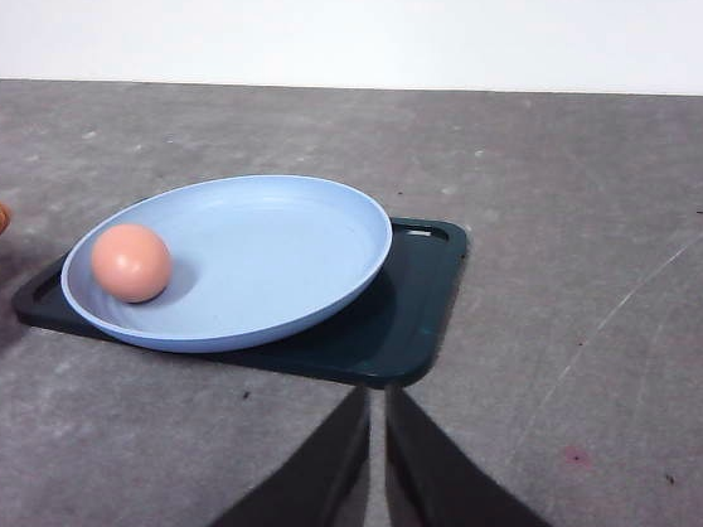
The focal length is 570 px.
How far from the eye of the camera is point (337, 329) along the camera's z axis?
1.049 ft

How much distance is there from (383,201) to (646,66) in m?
0.381

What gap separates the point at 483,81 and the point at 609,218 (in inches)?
12.78

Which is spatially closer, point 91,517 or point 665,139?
point 91,517

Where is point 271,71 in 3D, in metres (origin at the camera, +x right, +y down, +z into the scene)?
(-0.103, -0.247, 0.740)

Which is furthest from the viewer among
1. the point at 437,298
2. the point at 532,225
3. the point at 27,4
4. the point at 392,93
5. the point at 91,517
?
the point at 27,4

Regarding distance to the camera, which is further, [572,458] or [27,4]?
[27,4]

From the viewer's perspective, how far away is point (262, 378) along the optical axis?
0.299 metres

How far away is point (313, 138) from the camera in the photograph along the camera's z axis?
587 millimetres

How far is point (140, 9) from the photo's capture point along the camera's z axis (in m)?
0.743

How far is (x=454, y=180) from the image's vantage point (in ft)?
1.583

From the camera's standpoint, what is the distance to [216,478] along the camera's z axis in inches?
9.83

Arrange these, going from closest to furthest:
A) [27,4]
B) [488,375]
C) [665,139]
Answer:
[488,375], [665,139], [27,4]

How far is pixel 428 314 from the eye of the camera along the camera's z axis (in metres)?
0.321

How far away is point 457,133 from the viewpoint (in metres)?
0.573

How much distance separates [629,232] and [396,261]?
167mm

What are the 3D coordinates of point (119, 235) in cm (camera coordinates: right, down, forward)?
(-13.5, -1.6, 33.9)

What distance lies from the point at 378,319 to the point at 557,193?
213 millimetres

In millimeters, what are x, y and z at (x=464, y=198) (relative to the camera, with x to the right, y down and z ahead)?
(91, -52, 454)

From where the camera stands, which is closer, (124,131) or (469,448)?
(469,448)

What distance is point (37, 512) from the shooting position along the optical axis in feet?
0.795

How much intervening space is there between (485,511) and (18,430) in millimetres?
278

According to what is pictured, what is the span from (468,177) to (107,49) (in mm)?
564
